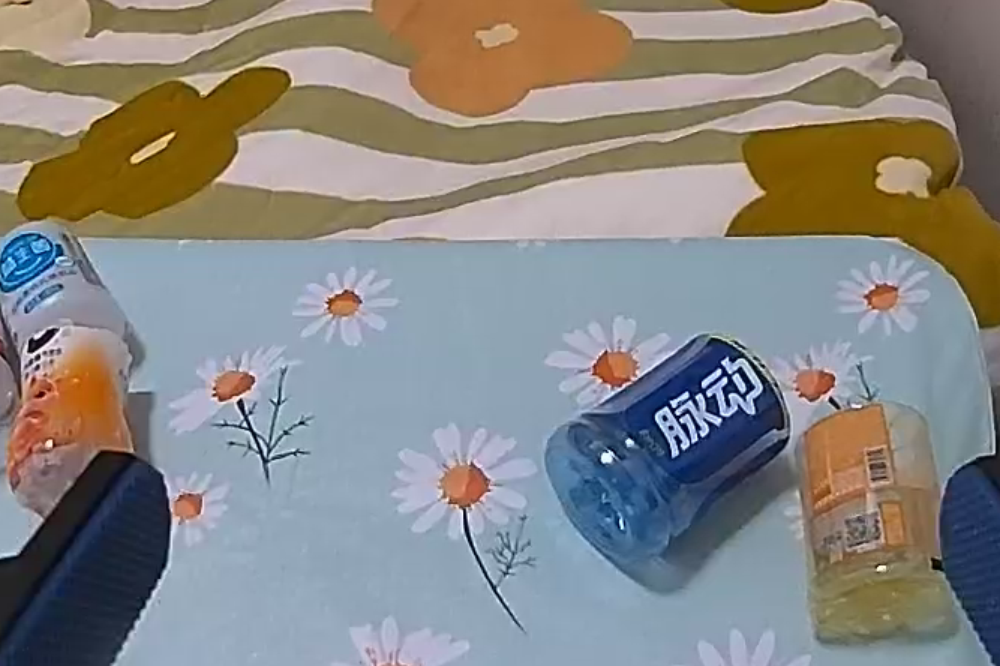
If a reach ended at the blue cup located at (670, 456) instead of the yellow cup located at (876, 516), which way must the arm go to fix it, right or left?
right

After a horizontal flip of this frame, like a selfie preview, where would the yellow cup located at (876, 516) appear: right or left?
left

